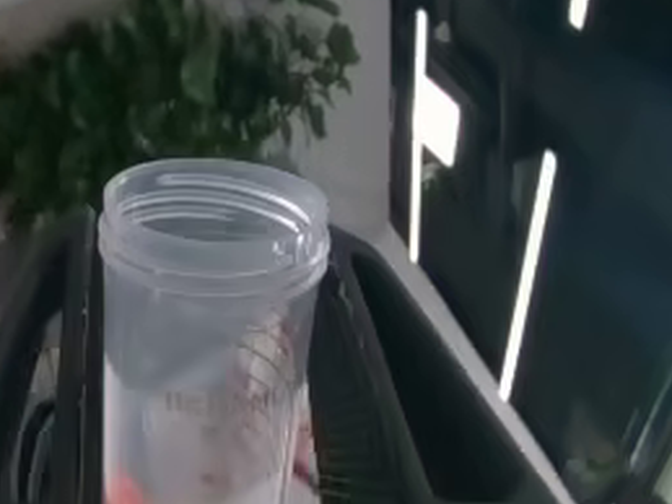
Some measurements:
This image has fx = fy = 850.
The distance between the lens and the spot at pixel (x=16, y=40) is 2.965 metres.
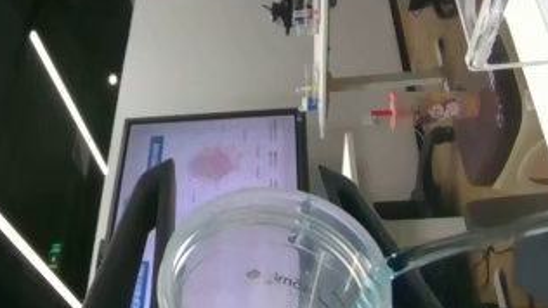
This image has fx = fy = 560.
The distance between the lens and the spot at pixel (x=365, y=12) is 4.490 metres.
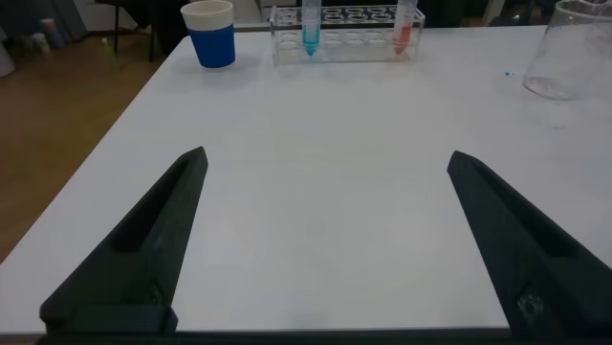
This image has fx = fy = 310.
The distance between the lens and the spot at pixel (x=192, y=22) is 0.441 metres.
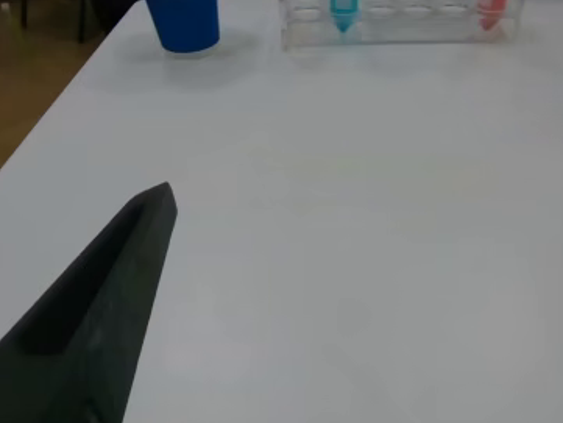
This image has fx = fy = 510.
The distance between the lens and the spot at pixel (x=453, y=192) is 0.333 metres.
